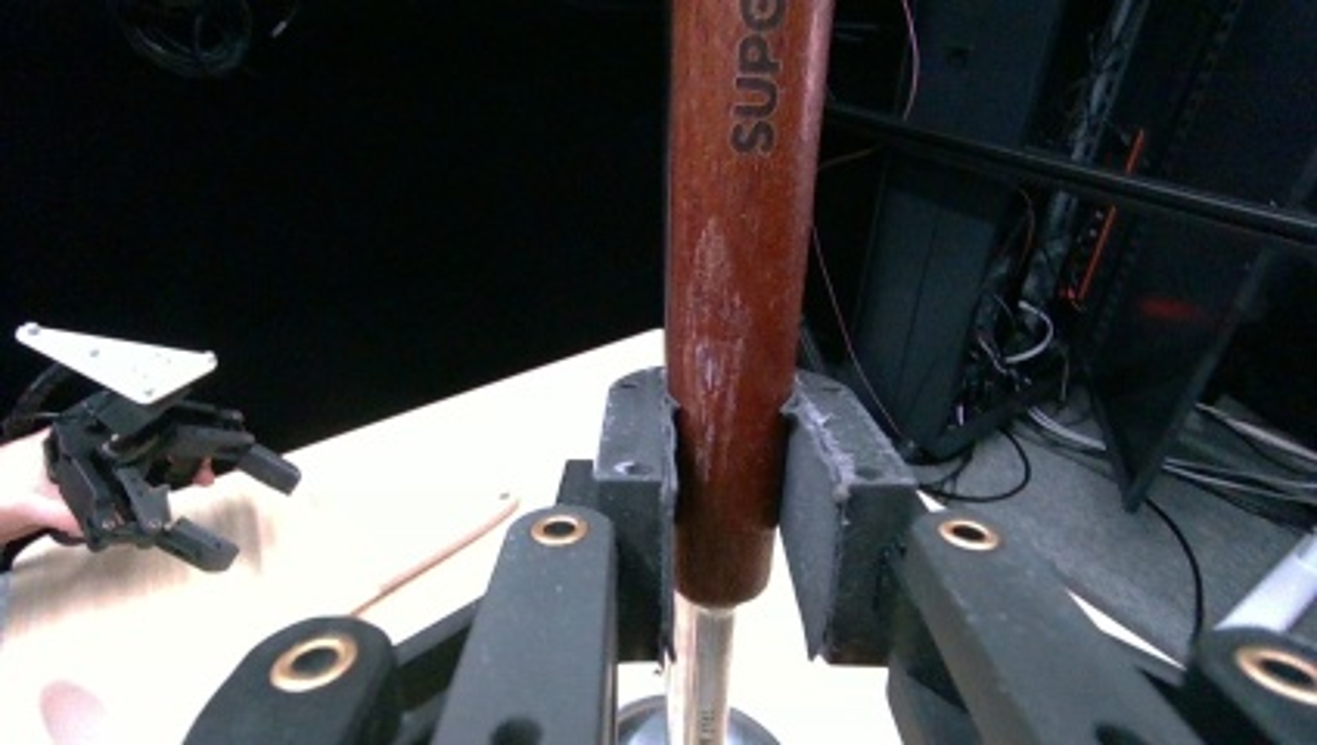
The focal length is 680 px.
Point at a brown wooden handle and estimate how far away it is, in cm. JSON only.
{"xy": [747, 41], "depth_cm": 7.2}
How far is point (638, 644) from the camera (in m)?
0.08
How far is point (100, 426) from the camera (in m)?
0.41
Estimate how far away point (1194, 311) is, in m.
1.23
